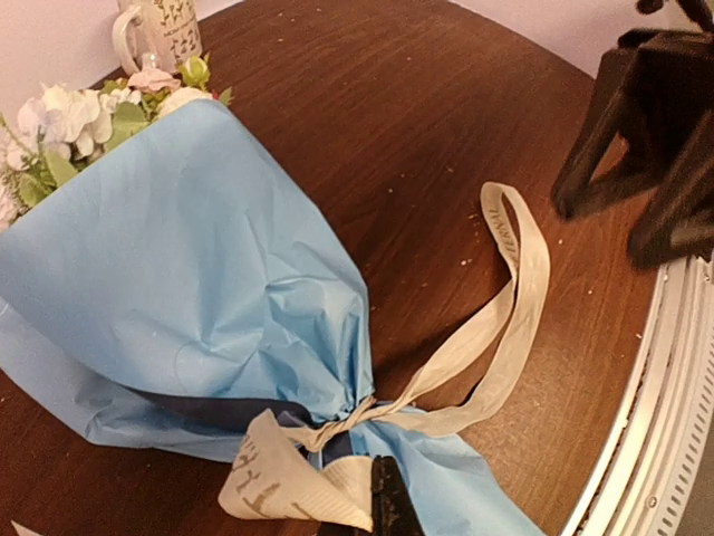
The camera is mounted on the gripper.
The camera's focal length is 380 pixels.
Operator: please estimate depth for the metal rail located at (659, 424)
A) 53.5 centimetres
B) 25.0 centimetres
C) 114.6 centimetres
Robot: B
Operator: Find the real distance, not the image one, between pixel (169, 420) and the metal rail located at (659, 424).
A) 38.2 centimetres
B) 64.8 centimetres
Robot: A
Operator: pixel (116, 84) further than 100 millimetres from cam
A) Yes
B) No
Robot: A
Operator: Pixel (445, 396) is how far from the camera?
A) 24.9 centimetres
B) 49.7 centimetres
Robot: A
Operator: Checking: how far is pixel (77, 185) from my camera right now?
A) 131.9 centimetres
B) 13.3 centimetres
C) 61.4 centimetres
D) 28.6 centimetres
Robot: B
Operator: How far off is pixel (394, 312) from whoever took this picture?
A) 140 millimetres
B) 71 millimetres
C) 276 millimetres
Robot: C
